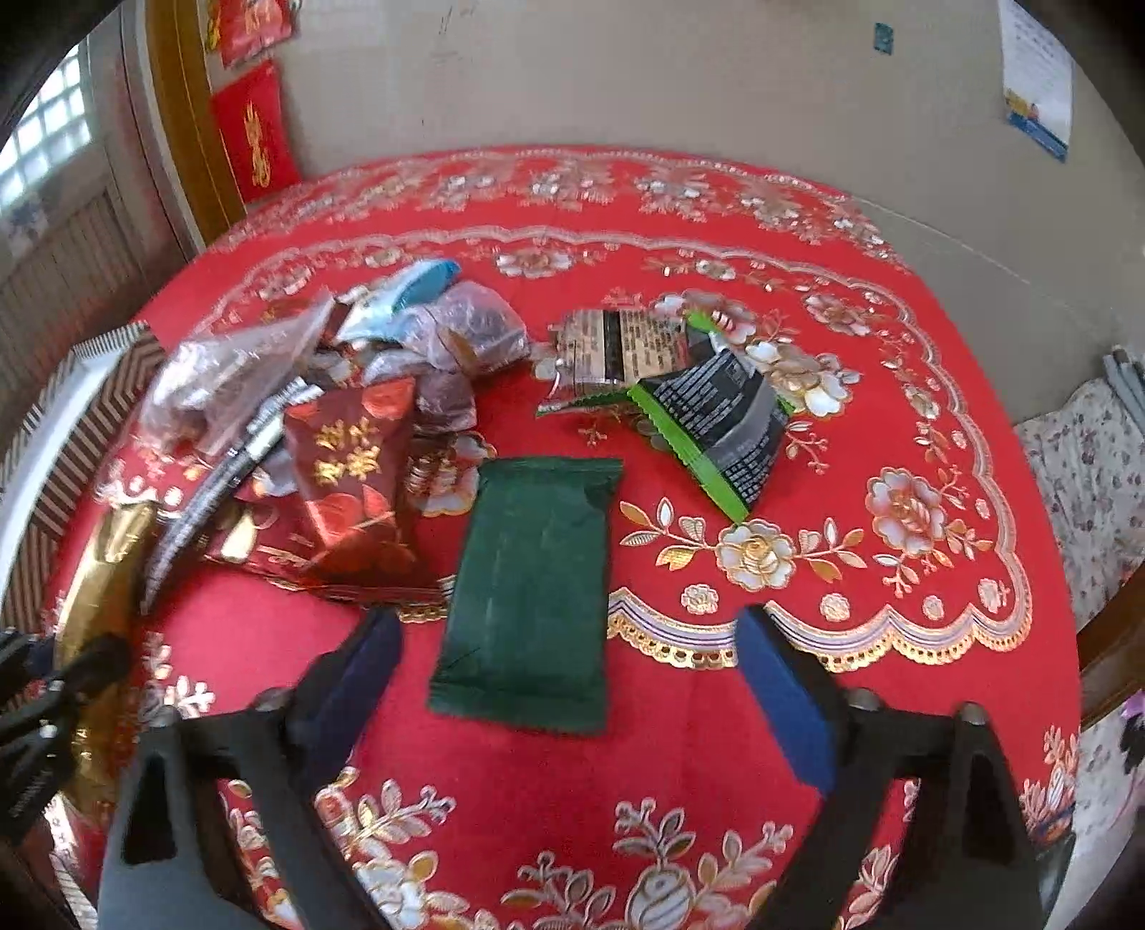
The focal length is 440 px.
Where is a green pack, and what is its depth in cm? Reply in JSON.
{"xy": [530, 594], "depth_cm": 13.0}
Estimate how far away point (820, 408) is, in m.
0.183
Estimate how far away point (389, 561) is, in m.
0.128
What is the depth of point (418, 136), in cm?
45.4
